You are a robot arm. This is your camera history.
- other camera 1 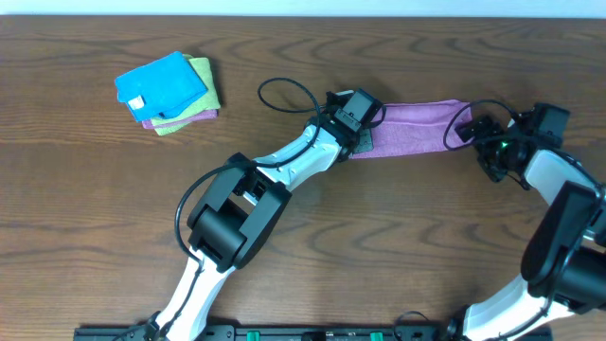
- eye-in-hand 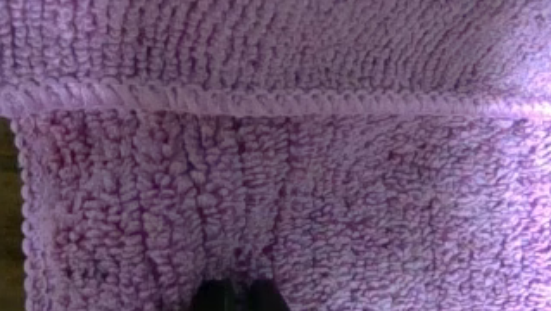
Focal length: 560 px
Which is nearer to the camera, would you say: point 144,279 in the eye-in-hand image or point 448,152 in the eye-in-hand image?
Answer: Point 144,279 in the eye-in-hand image.
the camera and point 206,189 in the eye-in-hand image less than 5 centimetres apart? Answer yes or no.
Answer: No.
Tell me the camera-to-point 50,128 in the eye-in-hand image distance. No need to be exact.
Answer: 8 centimetres.
